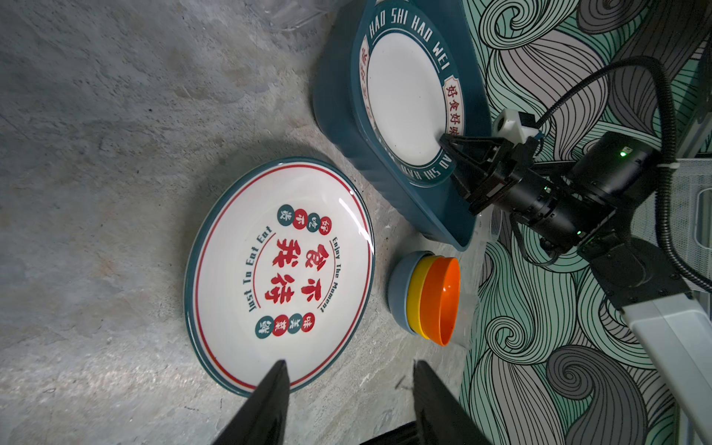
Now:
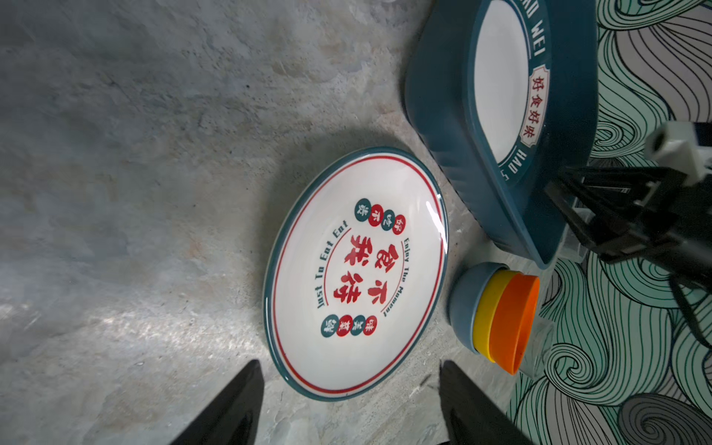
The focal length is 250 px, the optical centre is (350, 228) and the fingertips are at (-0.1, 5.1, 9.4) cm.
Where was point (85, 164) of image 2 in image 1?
out of view
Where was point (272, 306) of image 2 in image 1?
[195, 315]
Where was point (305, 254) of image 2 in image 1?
[228, 261]
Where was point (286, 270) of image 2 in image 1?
[208, 279]
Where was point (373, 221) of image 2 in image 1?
[298, 225]
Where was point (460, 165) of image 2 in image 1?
[373, 168]
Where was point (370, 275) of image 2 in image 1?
[302, 275]
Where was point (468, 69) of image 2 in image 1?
[352, 89]
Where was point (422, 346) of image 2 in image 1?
[366, 336]
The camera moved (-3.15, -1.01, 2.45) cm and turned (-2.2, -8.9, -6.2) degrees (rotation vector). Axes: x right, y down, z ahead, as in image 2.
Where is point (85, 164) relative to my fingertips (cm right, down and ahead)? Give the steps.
Match in image 1: out of view, so can't triangulate
Depth ≈ 11.1 cm
Right of the camera = (x − centre x) × depth / focal length = (85 − 350) × 11.1 / 250 = -11.8 cm
Down from the camera = (y − centre y) × depth / focal length = (164 − 228) × 11.1 / 250 = -2.8 cm
Offset = (right, down, depth) − fingertips = (-11.8, -2.8, 11.1) − (-0.1, 5.1, 9.4) = (-11.7, -7.9, 1.7) cm
Is that point where the fingertips would close? no
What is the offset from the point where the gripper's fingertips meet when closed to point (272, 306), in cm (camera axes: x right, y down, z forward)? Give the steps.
Match in image 1: (195, 315)
Lens distortion: small
Corrected for the turn = (195, 315) rotated by (2.2, 8.9, 6.2) degrees = (239, 284)
Shift in x = 239 − 272 = -33 px
Pixels from centre = 239 − 350 = -111 px
Depth = (focal length × move right − pixels from centre × move ahead) / shift = (250 × (-3.15) − (-111) × 2.45) / (-33) = (-787.5 − (-271.95)) / (-33) = -515.55 / (-33) = 15.6 cm
Right of the camera ≈ -4.9 cm
Down from the camera ≈ 4.5 cm
Offset = (right, down, depth) − fingertips = (-4.9, 4.5, 15.6) − (-0.1, 5.1, 9.4) = (-4.8, -0.6, 6.2) cm
Is that point where the fingertips would close? no
